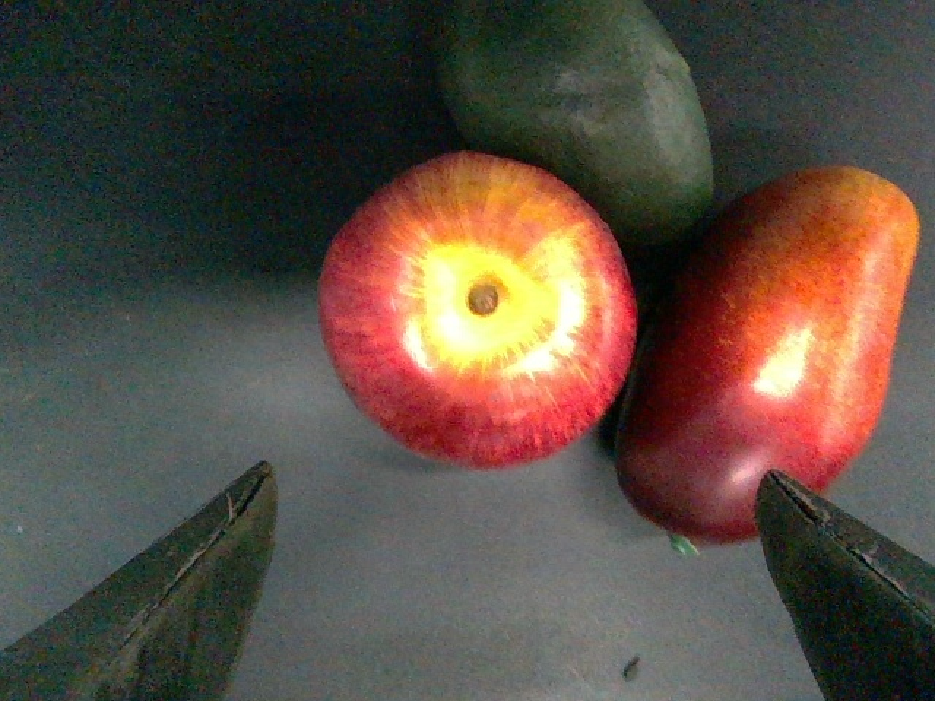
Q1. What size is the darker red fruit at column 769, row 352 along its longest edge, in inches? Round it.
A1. 4 inches

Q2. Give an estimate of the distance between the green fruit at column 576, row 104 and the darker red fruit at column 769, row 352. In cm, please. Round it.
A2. 8 centimetres

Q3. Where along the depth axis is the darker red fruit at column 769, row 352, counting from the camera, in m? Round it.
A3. 0.14 metres

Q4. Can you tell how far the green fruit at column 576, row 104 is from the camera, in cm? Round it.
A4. 14 centimetres

